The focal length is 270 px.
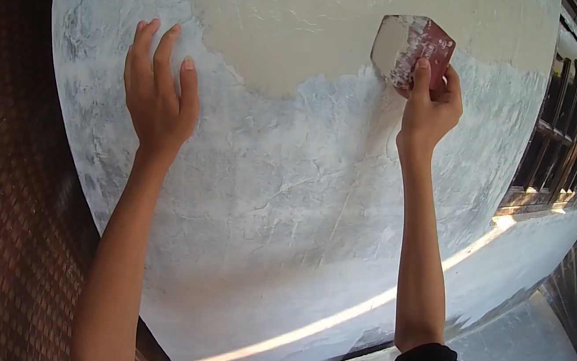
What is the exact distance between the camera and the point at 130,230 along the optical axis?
225 millimetres

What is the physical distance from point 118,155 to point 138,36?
0.170m

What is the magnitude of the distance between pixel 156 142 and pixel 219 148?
0.311 ft

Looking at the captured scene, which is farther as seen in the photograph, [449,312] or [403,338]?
[449,312]

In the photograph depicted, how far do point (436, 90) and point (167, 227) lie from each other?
443mm

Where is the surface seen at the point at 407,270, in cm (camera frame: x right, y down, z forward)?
(14.8, 10.8, 29.9)

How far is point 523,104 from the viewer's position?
404mm

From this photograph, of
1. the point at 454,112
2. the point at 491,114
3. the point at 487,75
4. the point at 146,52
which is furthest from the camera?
the point at 491,114

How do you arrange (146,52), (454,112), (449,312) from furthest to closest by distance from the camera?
(449,312), (454,112), (146,52)

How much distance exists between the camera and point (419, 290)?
0.920 feet

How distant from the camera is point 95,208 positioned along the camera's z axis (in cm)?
35.9

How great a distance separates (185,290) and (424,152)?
511mm

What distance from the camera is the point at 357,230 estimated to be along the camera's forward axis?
494 millimetres

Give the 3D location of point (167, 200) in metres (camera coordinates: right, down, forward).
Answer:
(-0.183, 0.029, 0.379)

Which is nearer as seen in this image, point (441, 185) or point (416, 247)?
point (416, 247)

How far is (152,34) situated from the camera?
23.6cm

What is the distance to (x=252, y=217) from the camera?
42.7 centimetres

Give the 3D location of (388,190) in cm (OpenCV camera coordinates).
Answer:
(17.5, 1.6, 44.9)

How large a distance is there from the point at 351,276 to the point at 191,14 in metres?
0.590

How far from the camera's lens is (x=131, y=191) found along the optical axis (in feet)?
0.836

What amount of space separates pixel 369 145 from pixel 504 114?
329 mm

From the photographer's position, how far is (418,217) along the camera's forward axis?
0.289 meters

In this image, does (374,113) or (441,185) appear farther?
(441,185)
